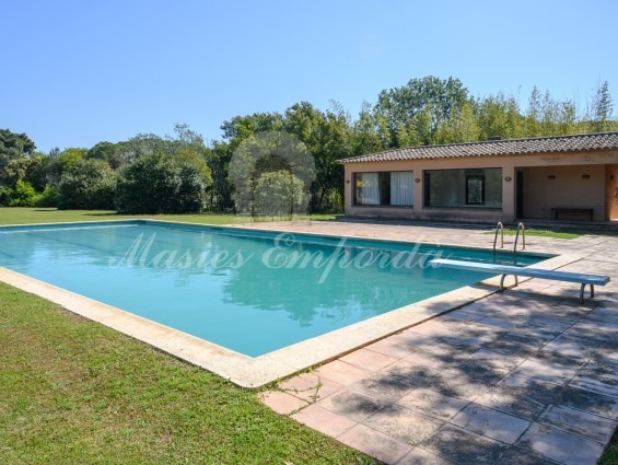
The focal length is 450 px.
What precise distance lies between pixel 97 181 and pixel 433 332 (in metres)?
30.1

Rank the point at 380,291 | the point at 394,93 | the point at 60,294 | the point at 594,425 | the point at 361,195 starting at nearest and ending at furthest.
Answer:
the point at 594,425
the point at 60,294
the point at 380,291
the point at 361,195
the point at 394,93

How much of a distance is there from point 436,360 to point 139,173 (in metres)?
24.2

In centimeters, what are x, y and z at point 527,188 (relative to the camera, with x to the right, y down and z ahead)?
(908, -188, 1939)

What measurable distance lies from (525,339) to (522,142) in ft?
52.3

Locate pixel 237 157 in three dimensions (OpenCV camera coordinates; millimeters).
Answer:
(-4155, -4428, 25739)

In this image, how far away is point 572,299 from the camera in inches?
246

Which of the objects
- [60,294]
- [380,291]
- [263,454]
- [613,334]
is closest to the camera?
[263,454]

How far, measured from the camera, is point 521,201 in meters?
19.6

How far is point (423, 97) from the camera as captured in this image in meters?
51.4

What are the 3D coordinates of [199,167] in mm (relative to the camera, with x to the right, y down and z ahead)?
(-6714, -3990, 26985)

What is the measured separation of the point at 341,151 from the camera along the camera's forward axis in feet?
84.2

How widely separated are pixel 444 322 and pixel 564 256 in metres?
5.82

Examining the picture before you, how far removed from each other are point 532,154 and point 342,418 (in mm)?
16134

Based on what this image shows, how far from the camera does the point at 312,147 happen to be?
25970mm

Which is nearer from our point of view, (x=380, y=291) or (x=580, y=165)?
(x=380, y=291)

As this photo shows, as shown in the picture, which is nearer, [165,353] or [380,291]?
[165,353]

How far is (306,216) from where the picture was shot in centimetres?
2308

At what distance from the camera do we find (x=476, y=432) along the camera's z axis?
111 inches

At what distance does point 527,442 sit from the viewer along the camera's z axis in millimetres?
2749

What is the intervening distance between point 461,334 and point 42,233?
17982mm

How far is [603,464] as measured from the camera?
8.33 ft

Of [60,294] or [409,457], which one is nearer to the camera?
[409,457]
